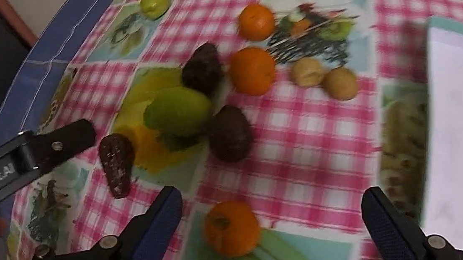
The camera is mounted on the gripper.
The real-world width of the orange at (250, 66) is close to 4 centimetres.
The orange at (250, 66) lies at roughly 19 centimetres from the camera.
